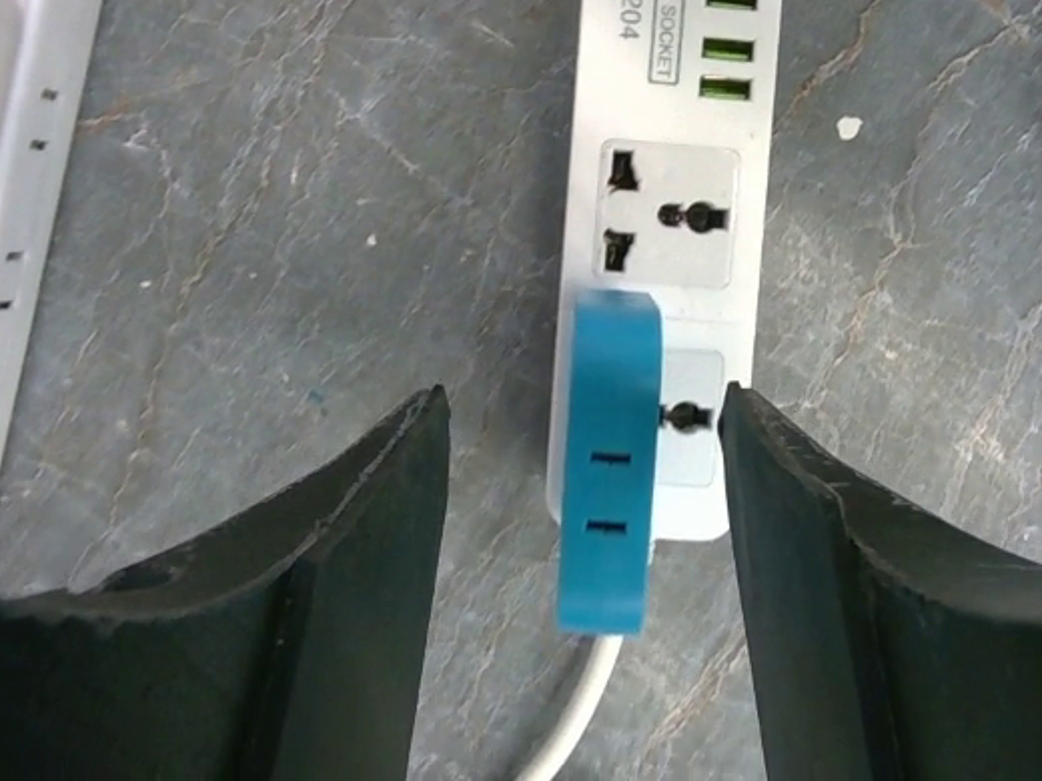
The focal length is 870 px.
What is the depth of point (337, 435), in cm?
24.1
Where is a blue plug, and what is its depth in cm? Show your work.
Pixel: (618, 319)
Opposite edges: (599, 634), (621, 292)
Span in pixels = sqrt((621 - 599)**2 + (634 - 292)**2) = 343 px
Real span ~ 6.4 cm
Distance = focal length * real span / span in pixels = 870 * 6.4 / 343 = 16.2 cm
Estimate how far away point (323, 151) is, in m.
0.24
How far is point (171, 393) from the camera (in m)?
0.24
